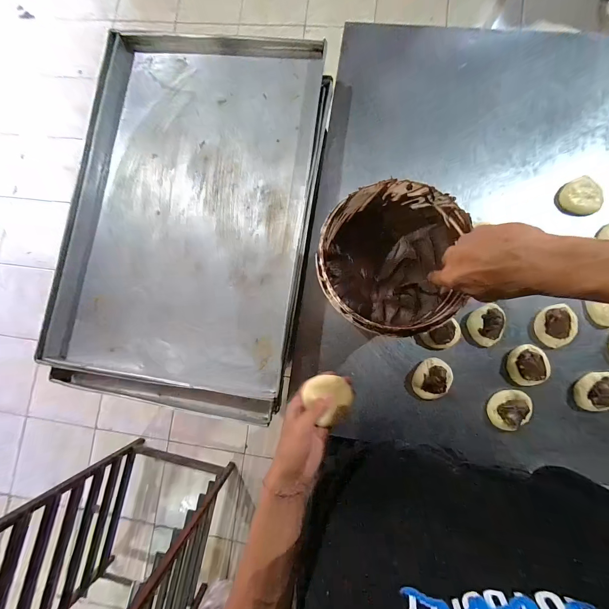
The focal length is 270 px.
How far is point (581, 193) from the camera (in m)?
0.52
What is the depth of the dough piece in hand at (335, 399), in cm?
38.4
